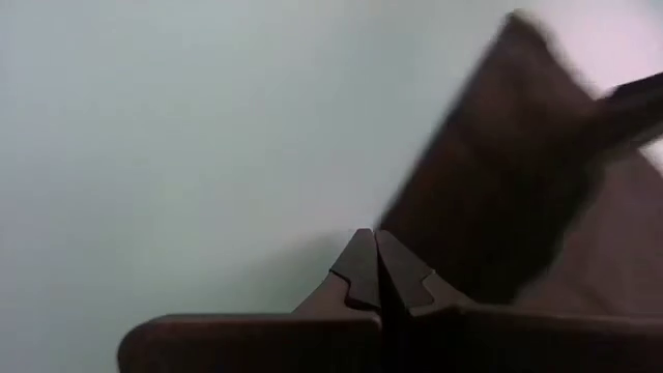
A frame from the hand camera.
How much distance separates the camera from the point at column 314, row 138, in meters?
0.135 m.
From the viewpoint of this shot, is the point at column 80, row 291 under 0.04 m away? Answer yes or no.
No.
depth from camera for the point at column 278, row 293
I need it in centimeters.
11.3 cm.
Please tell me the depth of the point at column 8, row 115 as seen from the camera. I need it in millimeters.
96 mm.
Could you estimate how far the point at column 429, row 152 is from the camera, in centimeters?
15.7 cm.
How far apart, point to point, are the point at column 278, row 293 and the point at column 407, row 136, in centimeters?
9.0 cm.
